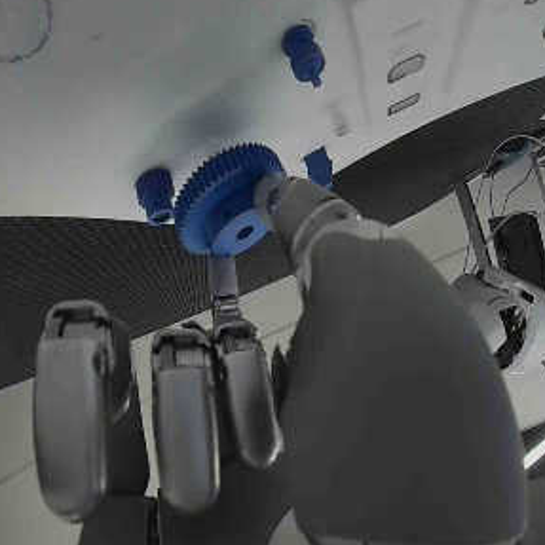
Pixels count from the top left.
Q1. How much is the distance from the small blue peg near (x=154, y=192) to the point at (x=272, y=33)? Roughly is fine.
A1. About 90 mm.

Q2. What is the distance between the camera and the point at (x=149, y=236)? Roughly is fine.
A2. I'd say 218 mm.

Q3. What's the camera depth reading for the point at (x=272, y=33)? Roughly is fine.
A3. Looks like 89 mm.

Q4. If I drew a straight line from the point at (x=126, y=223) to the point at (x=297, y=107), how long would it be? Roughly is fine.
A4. Roughly 137 mm.

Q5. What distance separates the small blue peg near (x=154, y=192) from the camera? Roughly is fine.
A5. Roughly 135 mm from the viewpoint.

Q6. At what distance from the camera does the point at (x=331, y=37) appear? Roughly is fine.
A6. It's about 98 mm away.

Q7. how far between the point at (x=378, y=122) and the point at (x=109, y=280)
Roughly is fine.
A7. Approximately 291 mm.

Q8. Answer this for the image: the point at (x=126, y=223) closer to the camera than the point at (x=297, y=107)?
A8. nope

